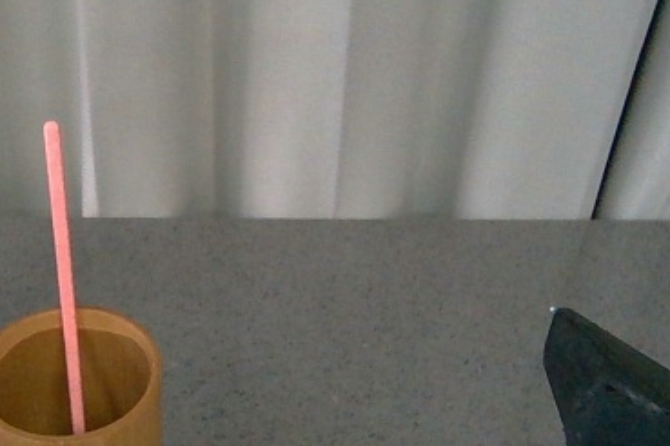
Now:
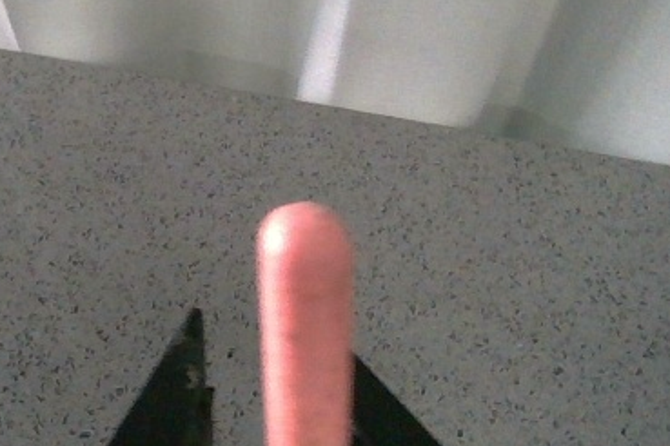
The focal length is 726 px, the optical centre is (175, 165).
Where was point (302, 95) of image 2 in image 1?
[83, 213]
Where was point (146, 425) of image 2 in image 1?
on the gripper
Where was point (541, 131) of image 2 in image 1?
[219, 214]
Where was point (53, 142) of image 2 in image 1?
out of view
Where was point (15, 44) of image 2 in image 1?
out of view
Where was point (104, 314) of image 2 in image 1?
out of view
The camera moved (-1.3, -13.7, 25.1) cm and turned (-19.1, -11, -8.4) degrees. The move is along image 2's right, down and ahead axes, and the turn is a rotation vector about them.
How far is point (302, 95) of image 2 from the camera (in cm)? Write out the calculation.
Match in image 1: (83, 213)
Lens distortion: small
Without the rotation = (83, 213) rotated by (19.1, 11, 8.4) degrees = (235, -37)
Parallax in y = -37 - 95 = -132 px
Pixels from centre = -37 - 165 = -202 px
Depth = (focal length · move down - pixels from centre · move ahead) / parallax = (726 · (-13.7) - (-202) · 25.1) / (-132) = (-9946.2 - (-5070.2)) / (-132) = -4876 / (-132) = 36.9 cm
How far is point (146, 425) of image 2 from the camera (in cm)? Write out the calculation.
Match in image 1: it moves with the camera, so can't triangulate
Estimated depth ≈ 7.4 cm
